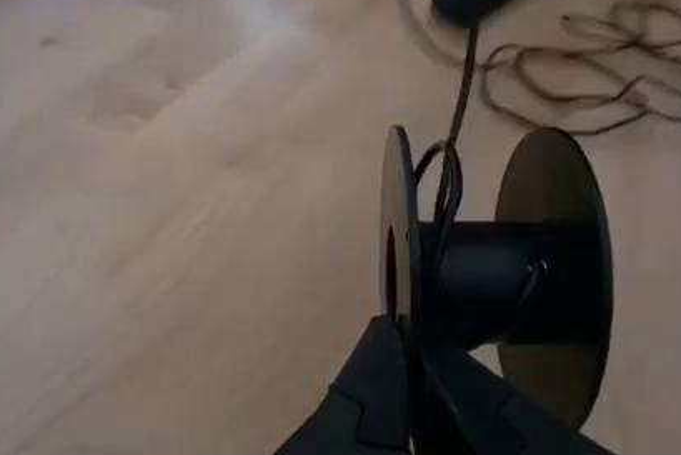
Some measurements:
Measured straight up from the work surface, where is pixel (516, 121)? approx. 0.0 cm
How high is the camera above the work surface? approx. 15.6 cm
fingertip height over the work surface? approx. 6.2 cm
